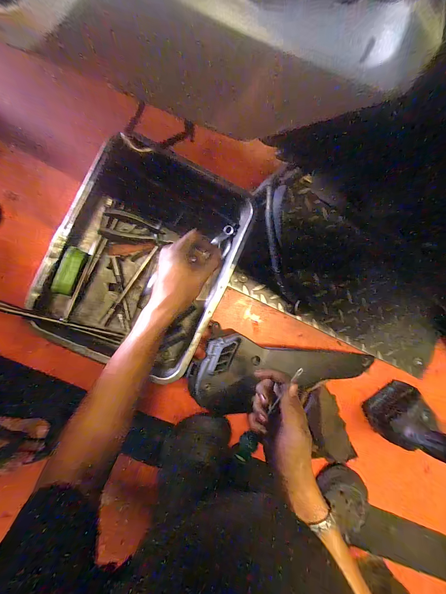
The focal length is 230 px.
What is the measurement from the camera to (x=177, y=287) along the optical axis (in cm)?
32.4

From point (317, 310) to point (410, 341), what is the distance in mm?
230

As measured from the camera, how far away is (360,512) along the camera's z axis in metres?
0.46

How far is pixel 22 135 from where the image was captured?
0.56m

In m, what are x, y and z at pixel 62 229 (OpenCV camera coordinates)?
(-0.271, -0.115, 0.395)

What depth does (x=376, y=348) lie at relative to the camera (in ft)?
1.71

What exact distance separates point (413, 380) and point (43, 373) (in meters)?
0.78

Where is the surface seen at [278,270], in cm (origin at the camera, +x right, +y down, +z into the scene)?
(10.8, -5.2, 45.3)

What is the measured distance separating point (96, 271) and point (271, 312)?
34.9 centimetres

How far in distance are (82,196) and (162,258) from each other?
0.711ft

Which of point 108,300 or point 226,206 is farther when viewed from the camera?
point 226,206

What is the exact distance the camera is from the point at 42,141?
0.60m

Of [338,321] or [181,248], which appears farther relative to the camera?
[338,321]

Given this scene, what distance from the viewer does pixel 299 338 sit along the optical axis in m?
0.51

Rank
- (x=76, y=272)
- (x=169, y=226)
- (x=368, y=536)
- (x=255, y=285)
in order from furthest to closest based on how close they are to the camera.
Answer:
(x=368, y=536) → (x=255, y=285) → (x=169, y=226) → (x=76, y=272)

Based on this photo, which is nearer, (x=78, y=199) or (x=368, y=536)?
(x=78, y=199)

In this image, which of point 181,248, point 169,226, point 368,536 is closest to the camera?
point 181,248

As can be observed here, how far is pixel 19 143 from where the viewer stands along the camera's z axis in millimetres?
547

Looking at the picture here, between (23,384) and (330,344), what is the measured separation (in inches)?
23.02

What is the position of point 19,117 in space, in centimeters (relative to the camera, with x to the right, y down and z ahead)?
(-46.7, -41.2, 53.6)

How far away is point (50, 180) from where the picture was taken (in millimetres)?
628

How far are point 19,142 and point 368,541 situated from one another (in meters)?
1.41

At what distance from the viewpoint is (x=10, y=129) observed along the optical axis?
526 mm
